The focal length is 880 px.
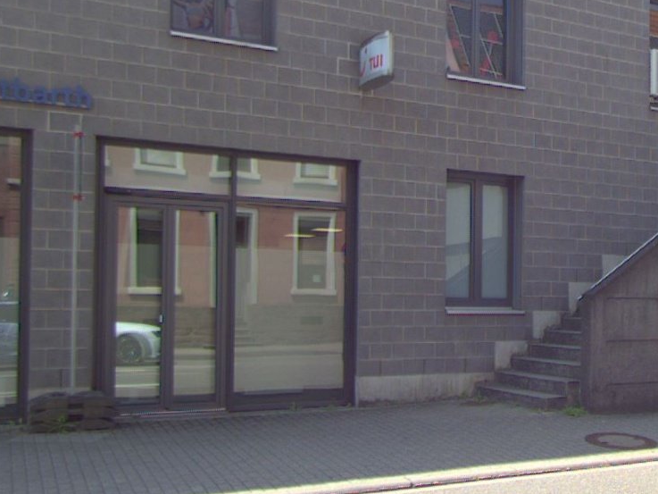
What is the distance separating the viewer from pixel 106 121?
1027 cm

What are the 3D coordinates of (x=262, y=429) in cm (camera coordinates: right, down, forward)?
(-64, 175, 910)

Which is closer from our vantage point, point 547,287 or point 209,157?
point 209,157

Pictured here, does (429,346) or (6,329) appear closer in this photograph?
(6,329)

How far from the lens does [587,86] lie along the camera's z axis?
12.4 meters

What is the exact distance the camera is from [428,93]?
1153cm

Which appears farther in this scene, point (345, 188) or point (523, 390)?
point (345, 188)

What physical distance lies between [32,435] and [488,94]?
680cm

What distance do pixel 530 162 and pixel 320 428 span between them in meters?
5.05

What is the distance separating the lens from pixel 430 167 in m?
11.5

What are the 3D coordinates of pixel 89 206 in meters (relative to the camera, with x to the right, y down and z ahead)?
(-2.50, -0.41, 10.33)

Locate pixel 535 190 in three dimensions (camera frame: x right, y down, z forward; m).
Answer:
(2.88, -0.77, 12.06)

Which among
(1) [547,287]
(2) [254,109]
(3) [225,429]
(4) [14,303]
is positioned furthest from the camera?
(1) [547,287]

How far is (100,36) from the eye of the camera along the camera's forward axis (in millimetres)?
10385

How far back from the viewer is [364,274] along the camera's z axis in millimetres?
11226

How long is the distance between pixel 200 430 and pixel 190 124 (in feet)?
11.2

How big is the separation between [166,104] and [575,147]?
5569mm

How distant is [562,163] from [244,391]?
5290 mm

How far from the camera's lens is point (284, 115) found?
35.8 feet

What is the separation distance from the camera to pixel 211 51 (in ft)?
35.2

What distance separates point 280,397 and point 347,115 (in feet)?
11.3

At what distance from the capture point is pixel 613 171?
12.5m

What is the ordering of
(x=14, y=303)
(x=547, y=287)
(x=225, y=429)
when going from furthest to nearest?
1. (x=547, y=287)
2. (x=14, y=303)
3. (x=225, y=429)
